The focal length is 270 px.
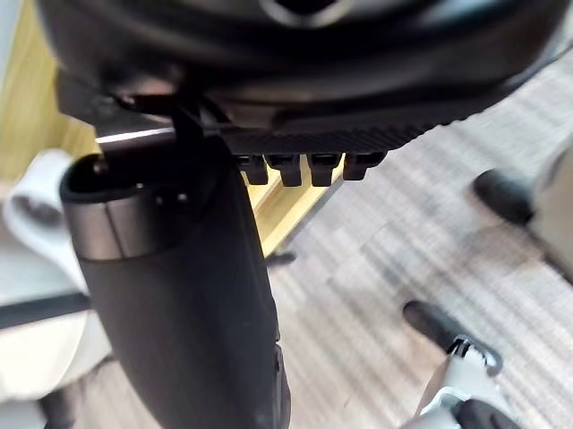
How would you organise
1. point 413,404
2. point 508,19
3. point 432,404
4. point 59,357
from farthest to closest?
point 59,357 → point 413,404 → point 432,404 → point 508,19

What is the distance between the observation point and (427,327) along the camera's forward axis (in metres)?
0.523

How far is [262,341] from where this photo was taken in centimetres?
6.5

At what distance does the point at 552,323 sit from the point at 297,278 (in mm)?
504

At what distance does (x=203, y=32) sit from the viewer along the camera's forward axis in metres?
0.038

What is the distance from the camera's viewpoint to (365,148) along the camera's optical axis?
0.249 ft

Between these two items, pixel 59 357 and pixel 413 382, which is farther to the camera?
pixel 59 357

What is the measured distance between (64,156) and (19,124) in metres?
0.058

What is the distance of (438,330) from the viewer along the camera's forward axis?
1.684 feet

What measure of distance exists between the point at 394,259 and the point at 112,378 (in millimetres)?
1361

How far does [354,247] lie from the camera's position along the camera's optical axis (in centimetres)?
63.2

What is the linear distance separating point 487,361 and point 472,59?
0.610 m

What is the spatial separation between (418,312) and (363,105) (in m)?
0.586

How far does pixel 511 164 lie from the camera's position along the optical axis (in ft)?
1.611

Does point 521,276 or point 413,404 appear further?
point 413,404

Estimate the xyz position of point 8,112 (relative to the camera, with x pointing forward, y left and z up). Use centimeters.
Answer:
(31.6, 34.1, 12.8)

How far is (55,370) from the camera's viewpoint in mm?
707

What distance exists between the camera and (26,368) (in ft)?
2.296

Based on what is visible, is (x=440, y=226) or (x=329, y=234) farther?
(x=329, y=234)

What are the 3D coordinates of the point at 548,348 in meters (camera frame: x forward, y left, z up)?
(0.463, -0.449, -0.228)

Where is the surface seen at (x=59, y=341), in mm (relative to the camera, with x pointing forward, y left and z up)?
(652, 568, -303)

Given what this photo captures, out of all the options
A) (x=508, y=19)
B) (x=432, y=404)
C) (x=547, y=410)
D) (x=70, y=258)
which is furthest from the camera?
(x=547, y=410)

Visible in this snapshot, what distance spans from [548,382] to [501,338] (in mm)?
99
